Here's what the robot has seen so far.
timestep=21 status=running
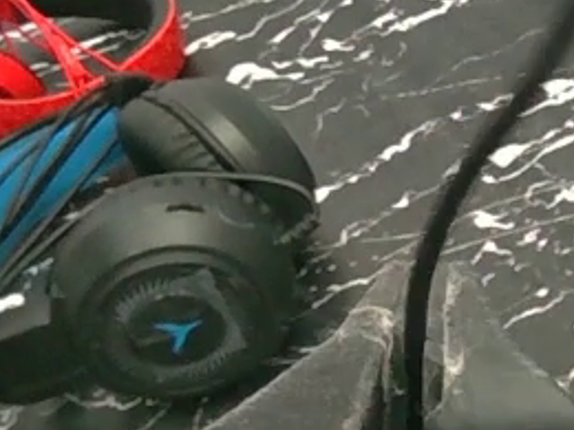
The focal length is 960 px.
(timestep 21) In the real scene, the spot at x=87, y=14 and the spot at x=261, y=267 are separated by 34.3 centimetres, point to point.
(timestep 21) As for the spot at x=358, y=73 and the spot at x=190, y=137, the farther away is the spot at x=358, y=73.
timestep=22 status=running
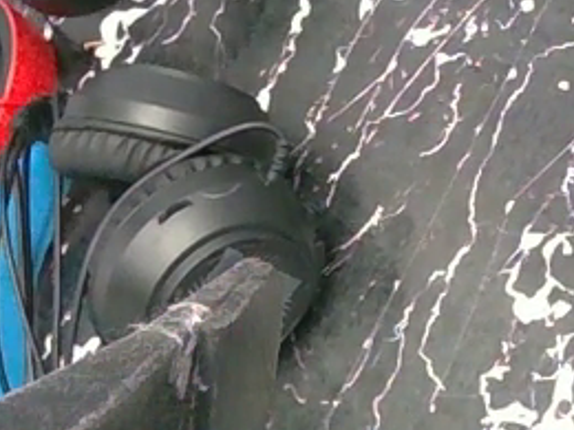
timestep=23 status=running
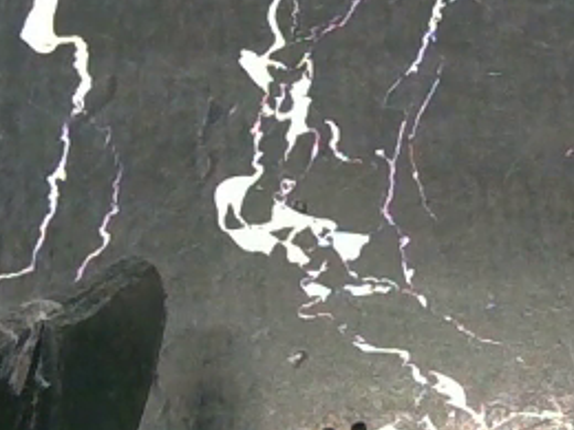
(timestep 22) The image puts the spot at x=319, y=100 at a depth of 49.5 centimetres.
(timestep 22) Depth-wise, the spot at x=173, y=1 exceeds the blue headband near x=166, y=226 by 18.2 centimetres.
